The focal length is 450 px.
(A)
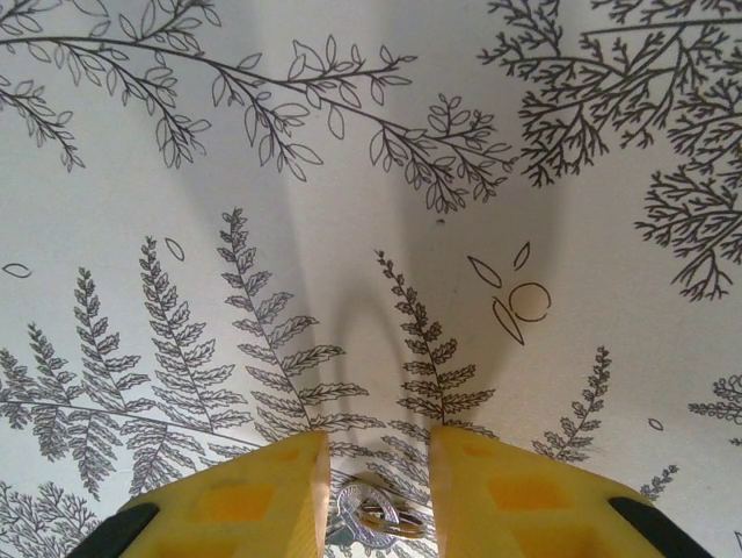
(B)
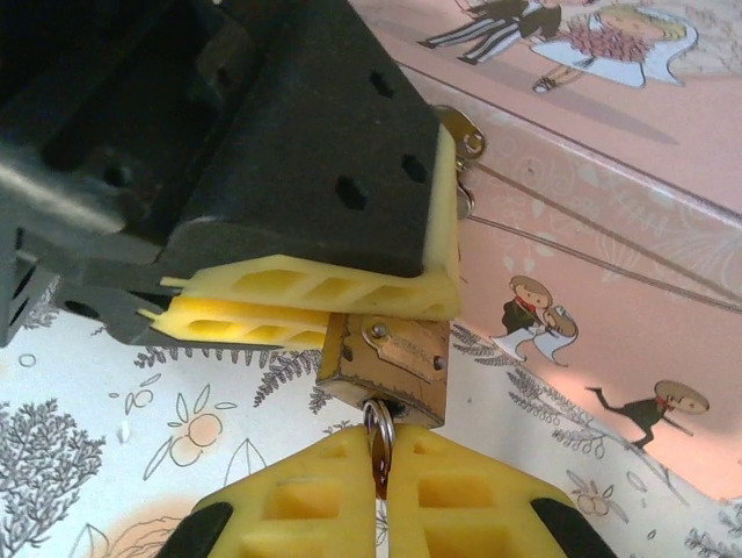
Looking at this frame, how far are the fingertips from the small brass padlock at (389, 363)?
2 centimeters
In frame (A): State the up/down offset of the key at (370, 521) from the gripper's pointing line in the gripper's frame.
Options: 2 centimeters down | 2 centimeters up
2 centimeters down
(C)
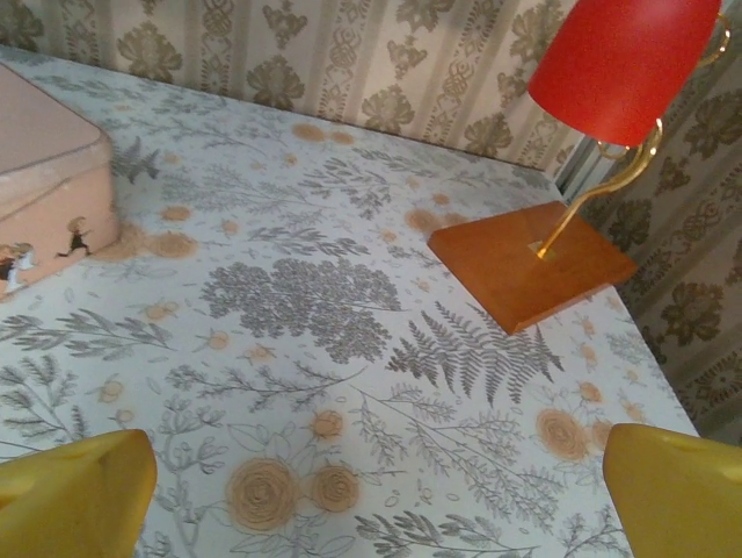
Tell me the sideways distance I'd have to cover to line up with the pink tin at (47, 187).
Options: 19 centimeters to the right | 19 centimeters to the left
19 centimeters to the left
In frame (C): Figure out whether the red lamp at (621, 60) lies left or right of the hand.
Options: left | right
right
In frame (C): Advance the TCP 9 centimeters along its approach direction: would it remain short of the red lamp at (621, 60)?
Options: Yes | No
Yes
